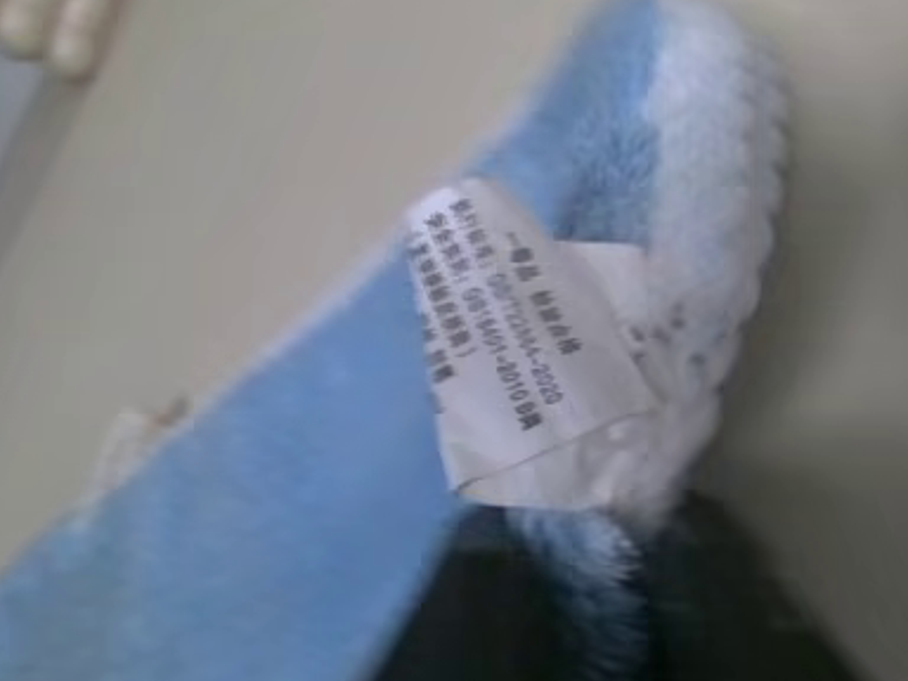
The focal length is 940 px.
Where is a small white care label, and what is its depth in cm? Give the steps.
Pixel: (530, 367)
Edge pixels: (426, 360), (617, 328)
Size in pixels = sqrt((617 - 426)^2 + (360 - 328)^2) = 194 px
Actual size ≈ 1.9 cm
Distance = focal length * actual size / size in pixels = 940 * 1.9 / 194 = 9.2 cm
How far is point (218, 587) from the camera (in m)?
0.192
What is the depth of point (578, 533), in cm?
8.2
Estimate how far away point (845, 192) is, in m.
0.099
